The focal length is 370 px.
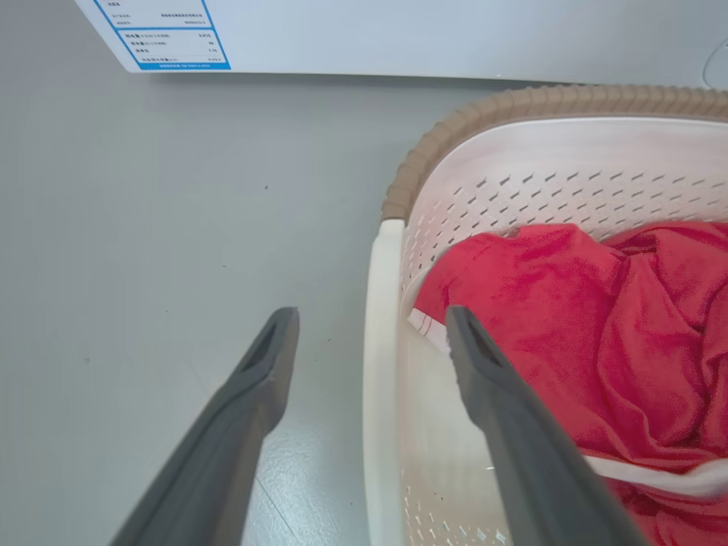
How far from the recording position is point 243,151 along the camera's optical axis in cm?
28.6

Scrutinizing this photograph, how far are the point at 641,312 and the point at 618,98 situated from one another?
123 millimetres

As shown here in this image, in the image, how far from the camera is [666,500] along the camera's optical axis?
0.17m

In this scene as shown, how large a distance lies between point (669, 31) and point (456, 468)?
0.30 metres

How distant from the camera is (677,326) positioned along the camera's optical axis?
0.19 meters

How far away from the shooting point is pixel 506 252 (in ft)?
0.75

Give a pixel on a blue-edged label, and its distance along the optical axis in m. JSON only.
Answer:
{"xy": [164, 33], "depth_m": 0.222}

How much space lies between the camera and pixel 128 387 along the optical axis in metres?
0.26

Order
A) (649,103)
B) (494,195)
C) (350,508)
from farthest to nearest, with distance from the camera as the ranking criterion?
1. (350,508)
2. (494,195)
3. (649,103)

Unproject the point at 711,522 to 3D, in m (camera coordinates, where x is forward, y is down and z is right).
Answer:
(0.161, 0.120, 0.165)

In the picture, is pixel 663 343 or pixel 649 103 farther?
pixel 663 343

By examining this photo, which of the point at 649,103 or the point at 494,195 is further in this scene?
the point at 494,195

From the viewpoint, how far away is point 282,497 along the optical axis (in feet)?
0.79

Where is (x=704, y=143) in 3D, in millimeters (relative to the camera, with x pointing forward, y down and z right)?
(157, -60, 159)

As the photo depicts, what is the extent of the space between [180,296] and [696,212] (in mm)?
338

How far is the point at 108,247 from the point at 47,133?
4.64 inches

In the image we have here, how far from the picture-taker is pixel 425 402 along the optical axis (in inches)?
8.94

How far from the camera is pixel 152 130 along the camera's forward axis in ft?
0.96
